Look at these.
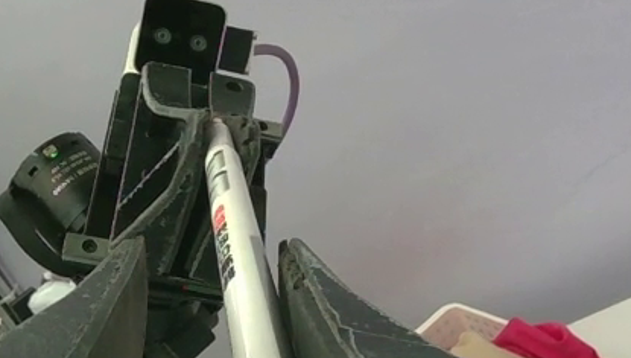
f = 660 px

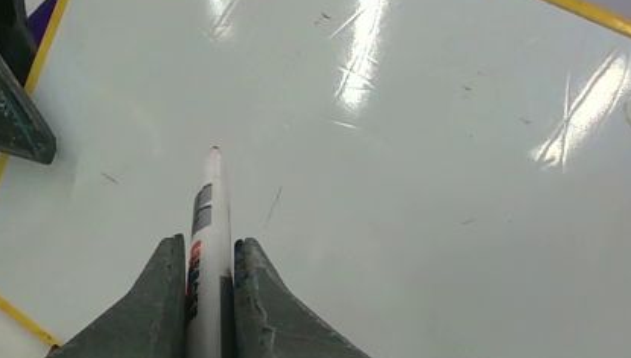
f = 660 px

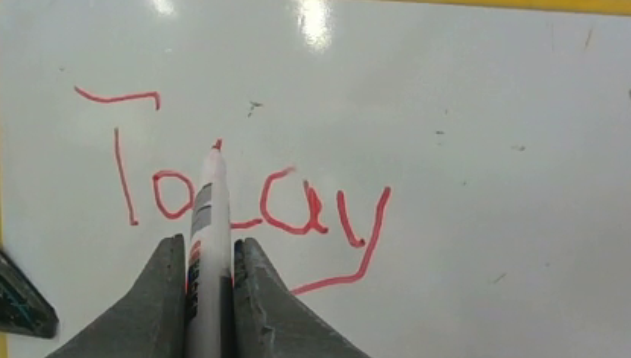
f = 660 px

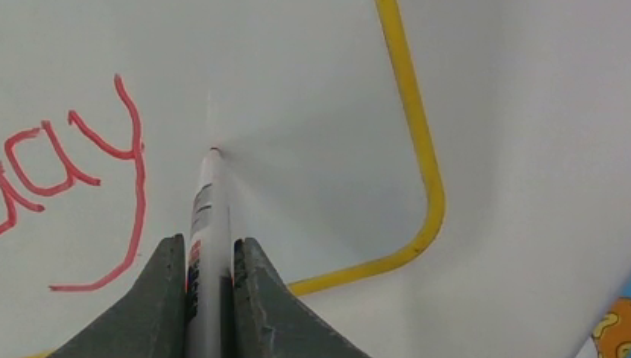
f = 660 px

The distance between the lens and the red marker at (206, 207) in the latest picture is 0.168 metres.
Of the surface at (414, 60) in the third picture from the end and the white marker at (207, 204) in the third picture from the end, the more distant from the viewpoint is the surface at (414, 60) in the third picture from the end.
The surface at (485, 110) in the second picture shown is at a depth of 0.291 metres.
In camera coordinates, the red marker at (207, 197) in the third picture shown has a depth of 0.179 metres.
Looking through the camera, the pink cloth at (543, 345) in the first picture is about 0.676 metres away.
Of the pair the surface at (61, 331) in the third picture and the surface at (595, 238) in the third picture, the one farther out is the surface at (61, 331) in the third picture.
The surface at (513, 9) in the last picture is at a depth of 0.313 metres.
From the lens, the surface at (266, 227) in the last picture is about 0.231 metres away.
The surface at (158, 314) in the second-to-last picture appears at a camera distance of 0.095 metres.
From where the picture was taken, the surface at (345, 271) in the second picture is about 0.313 metres away.
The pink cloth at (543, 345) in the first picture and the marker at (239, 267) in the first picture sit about 0.604 metres from each other.
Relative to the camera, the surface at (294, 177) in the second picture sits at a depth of 0.315 metres.
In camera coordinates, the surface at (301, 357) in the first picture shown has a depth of 0.106 metres.
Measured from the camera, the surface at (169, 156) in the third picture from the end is 0.330 metres away.
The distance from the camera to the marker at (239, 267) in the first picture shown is 0.138 metres.
